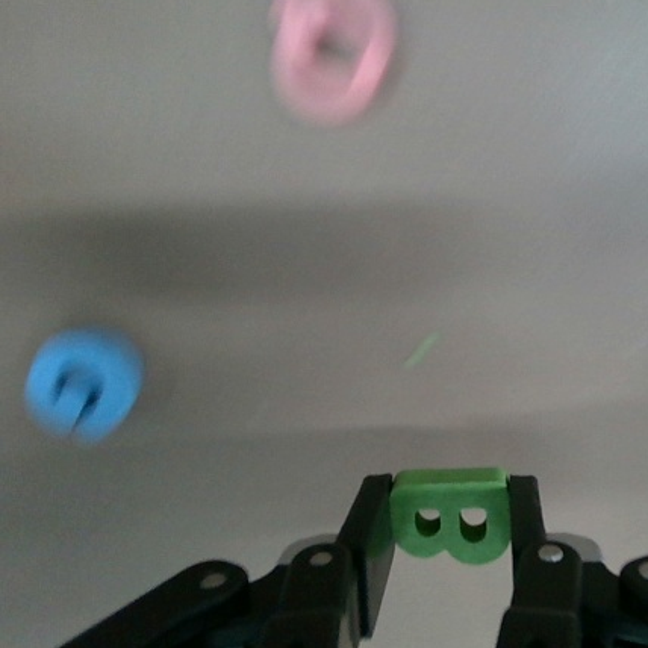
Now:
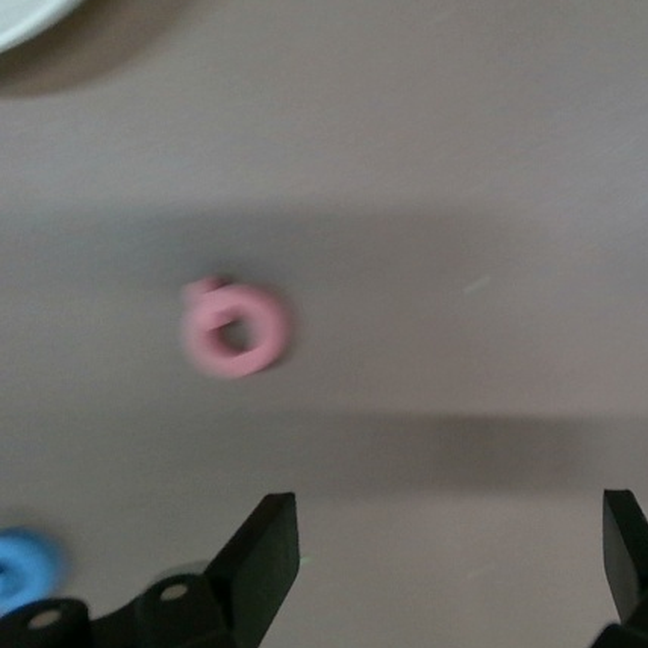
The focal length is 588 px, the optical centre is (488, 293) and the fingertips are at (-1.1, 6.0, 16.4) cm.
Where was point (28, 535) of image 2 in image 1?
[110, 338]
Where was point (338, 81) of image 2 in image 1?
out of view
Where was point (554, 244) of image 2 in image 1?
out of view
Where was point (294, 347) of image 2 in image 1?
[393, 82]
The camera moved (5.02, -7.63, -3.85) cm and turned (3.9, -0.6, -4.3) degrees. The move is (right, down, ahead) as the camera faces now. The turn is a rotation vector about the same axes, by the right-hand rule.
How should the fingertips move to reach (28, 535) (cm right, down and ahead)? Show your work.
In image 1: (110, 338)
Lens distortion: small
With the camera's turn undone = (110, 338) rotated by (-3.9, 0.6, 4.3) degrees = (113, 350)
Shift in y = 350 - 535 = -185 px
Pixels from centre = 350 - 293 = 57 px
Depth = (focal length * move down - pixels from centre * move ahead) / shift = (588 * (-7.63) - 57 * (-3.85)) / (-185) = (-4486.44 - (-219.45)) / (-185) = -4266.99 / (-185) = 23.1 cm
Right of the camera ≈ -18.3 cm
Down from the camera ≈ 9.7 cm
From the fingertips = (right, down, depth) - fingertips = (-18.3, 9.7, 23.1) - (-1.1, 6.0, 16.4) = (-17.2, 3.7, 6.7) cm
Would closing now pinch that exact spot? no
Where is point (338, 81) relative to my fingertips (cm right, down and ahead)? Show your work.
In image 1: out of view, so can't triangulate
Depth by eye ≈ 20.4 cm
Right of the camera = (x - centre x) * depth / focal length = (338 - 488) * 20.4 / 588 = -5.2 cm
Down from the camera = (y - centre y) * depth / focal length = (81 - 293) * 20.4 / 588 = -7.4 cm
From the fingertips = (right, down, depth) - fingertips = (-5.2, -7.4, 20.4) - (-1.1, 6.0, 16.4) = (-4.1, -13.4, 4.0) cm
Would closing now pinch that exact spot? no
